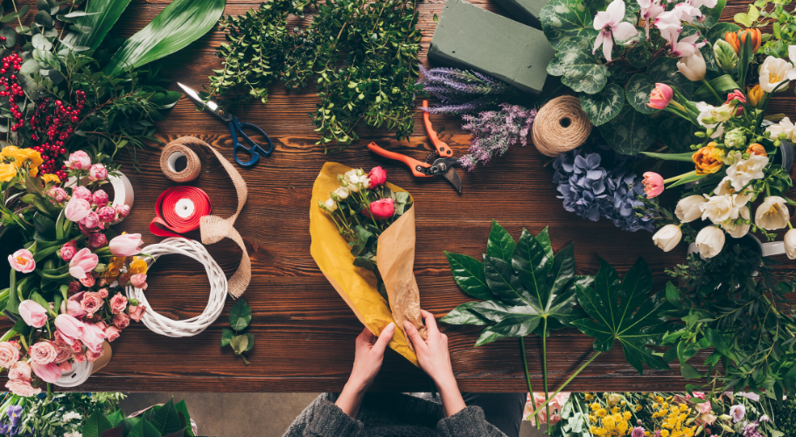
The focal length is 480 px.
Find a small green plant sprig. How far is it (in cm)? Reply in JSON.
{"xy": [237, 326], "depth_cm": 93.5}
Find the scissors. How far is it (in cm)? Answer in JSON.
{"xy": [233, 129], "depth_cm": 94.9}
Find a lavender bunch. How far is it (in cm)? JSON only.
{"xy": [464, 90], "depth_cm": 90.0}
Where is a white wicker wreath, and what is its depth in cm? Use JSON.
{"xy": [214, 289], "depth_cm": 89.7}
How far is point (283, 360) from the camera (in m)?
0.949
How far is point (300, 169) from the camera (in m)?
0.959
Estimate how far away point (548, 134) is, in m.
0.851
